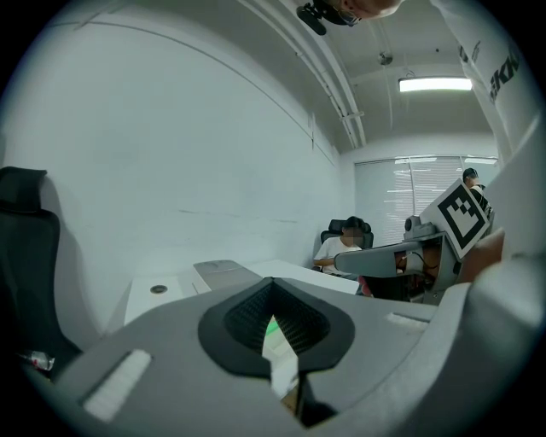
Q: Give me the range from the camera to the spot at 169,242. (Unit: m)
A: 0.49 m
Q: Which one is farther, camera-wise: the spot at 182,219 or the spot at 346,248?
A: the spot at 346,248
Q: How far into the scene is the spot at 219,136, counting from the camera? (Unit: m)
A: 0.65 m
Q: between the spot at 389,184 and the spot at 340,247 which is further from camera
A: the spot at 389,184
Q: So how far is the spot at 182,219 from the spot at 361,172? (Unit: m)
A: 3.05 m
